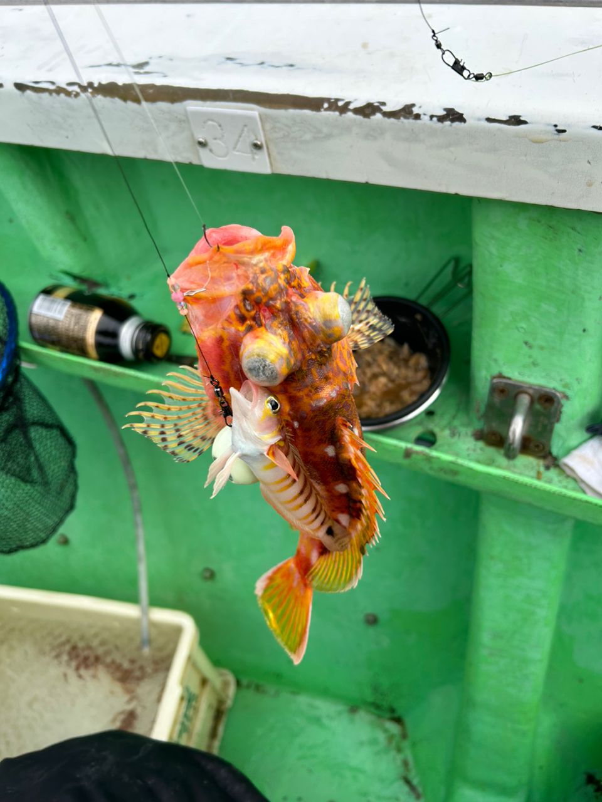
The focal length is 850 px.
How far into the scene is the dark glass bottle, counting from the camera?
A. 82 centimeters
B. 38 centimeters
A
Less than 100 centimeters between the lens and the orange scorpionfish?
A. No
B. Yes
B
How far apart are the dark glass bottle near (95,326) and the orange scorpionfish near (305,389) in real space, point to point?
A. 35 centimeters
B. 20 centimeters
A
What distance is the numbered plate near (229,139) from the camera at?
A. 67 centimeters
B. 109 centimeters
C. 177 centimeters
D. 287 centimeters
A
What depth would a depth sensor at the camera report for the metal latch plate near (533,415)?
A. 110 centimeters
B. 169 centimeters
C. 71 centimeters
C
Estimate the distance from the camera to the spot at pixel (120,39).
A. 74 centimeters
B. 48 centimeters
A
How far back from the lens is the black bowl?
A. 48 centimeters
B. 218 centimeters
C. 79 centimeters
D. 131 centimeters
C
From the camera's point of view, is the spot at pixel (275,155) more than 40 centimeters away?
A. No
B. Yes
B
